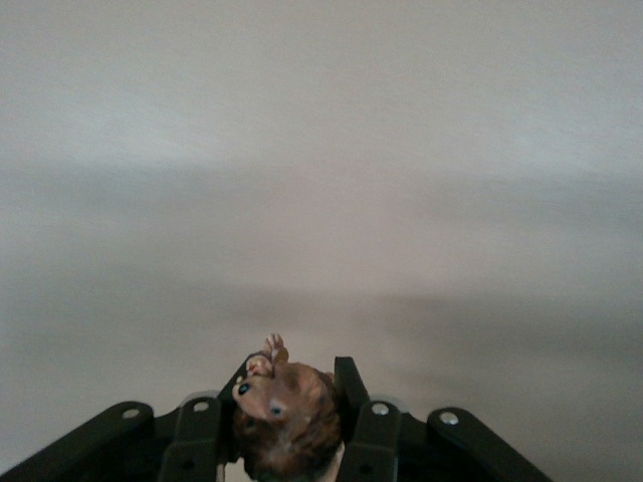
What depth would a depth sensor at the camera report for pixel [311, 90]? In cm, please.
24.3
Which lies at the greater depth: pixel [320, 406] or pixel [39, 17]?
pixel [39, 17]
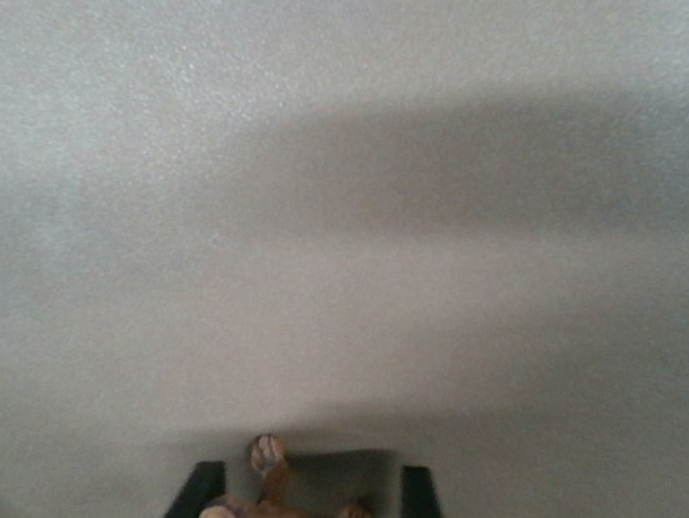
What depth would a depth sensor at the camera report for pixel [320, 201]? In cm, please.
15.1
